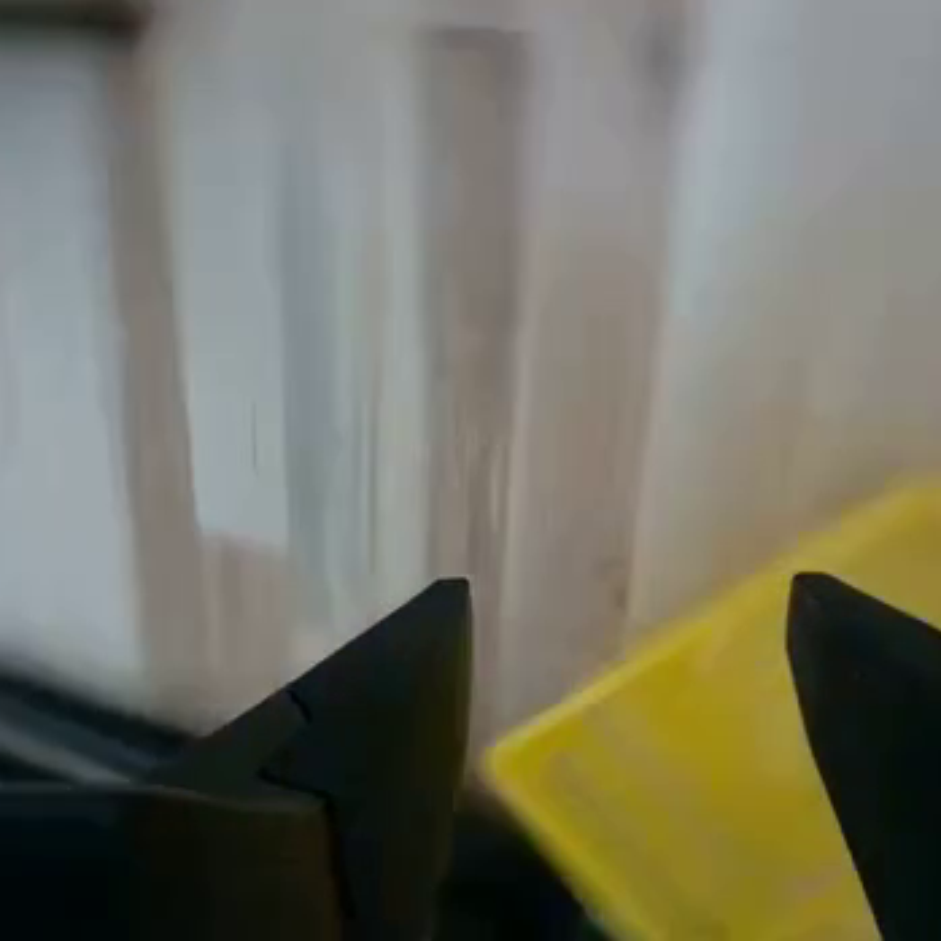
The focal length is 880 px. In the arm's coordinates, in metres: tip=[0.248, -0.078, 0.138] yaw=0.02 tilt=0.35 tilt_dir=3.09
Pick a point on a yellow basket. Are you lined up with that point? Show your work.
Yellow basket: at (656, 780)
Where the gripper would land: (774, 369)
Offset right in the image ≈ -0.028 m
Offset up in the image ≈ -0.138 m
Image right, in the arm's axes = (cos(yaw), sin(yaw)) = (cos(0.02), sin(0.02)) = (1.000, 0.020)
Image up, in the arm's axes = (-sin(yaw), cos(yaw)) = (-0.020, 1.000)
Move = offset right × image right + offset up × image up = -0.028 × (1.000, 0.020) + (-0.138) × (-0.020, 1.000) = (-0.025, -0.139) m
Target = tip + move = (0.248, -0.078) + (-0.025, -0.139) = (0.223, -0.217) m
Length of the move = √((-0.025)² + (-0.139)²) = 0.141 m
Lined up (within 0.02 m)? 0.141 ≥ 0.02, so no
